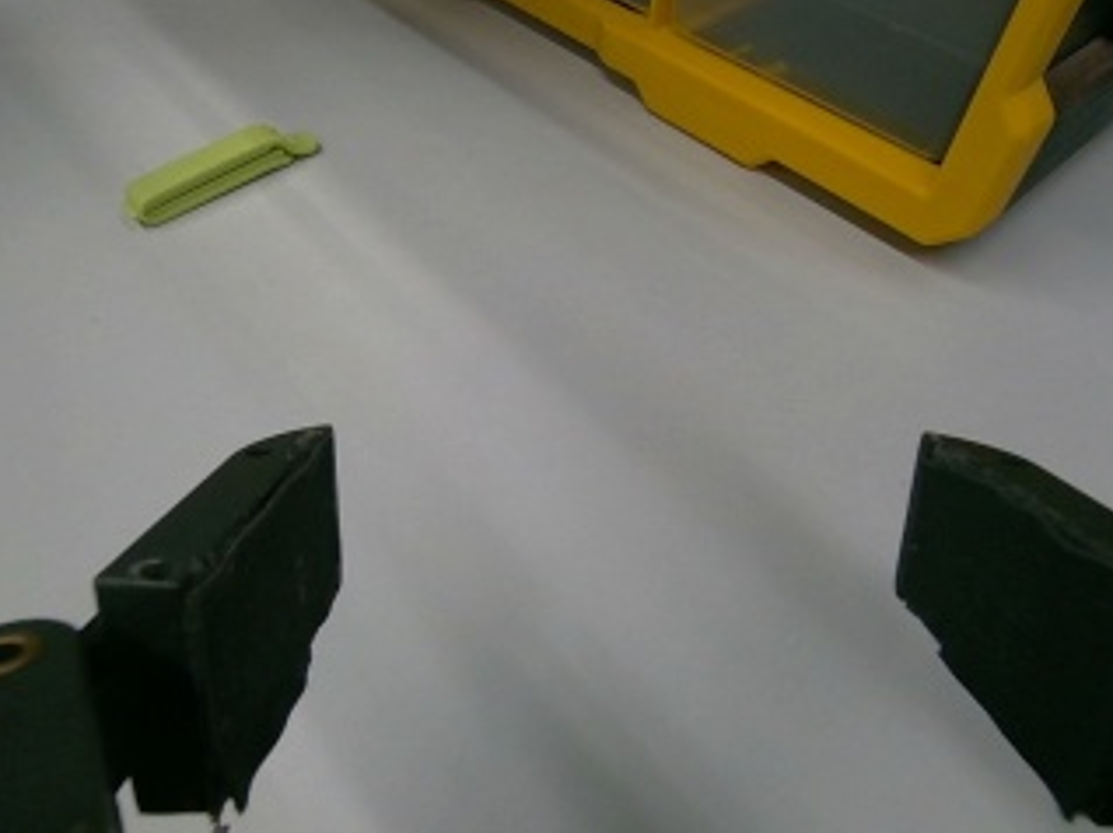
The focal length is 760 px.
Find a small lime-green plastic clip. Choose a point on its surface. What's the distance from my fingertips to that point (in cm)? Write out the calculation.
Where the fingertips would meet: pixel (605, 456), depth ≈ 11.2 cm
Small lime-green plastic clip: pixel (253, 152), depth ≈ 25.5 cm
Ahead = object depth - fingertip depth = 25.5 - 11.2 = 14.3 cm
Right of the fingertips ≈ -10.7 cm
Down from the fingertips ≈ -9.4 cm
Total distance = sqrt(ahead^2 + right^2 + down^2) = sqrt(14.3^2 + (-10.7)^2 + (-9.4)^2) = 20.2 cm
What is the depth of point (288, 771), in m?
0.15
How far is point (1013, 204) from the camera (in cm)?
25.2
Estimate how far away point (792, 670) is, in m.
0.16
